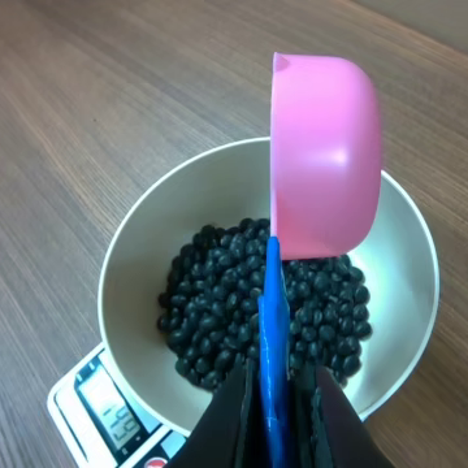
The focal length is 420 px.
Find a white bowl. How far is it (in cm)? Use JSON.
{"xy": [213, 193], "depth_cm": 26.5}
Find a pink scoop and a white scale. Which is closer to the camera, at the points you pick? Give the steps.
Pink scoop: pixel (326, 137), depth ≈ 12.8 cm
White scale: pixel (115, 436), depth ≈ 25.4 cm
Compare the depths: 12.8 < 25.4
Closer to the camera: pink scoop
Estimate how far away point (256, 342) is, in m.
0.231
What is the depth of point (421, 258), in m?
0.208
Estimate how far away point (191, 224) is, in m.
0.268
